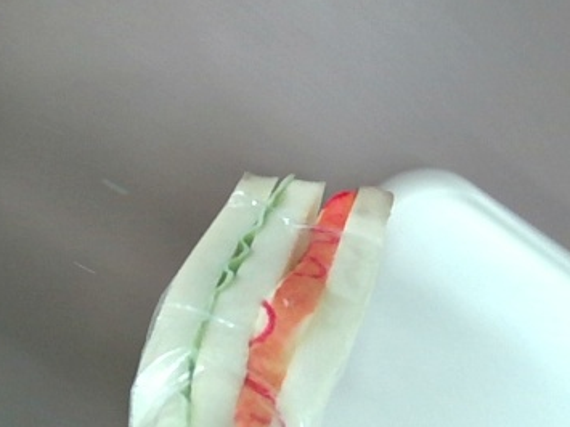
Along the camera's viewing axis, the point at (514,137) is 11 inches out.
The additional distance from the camera to the point at (31,315), beyond the point at (235,265), is 5 inches.
From where the picture was taken, the point at (283,206) is about 8 inches away.
The point at (349,426) sits 12 inches from the camera.
The point at (31,315) and the point at (235,265) are 7 inches apart.
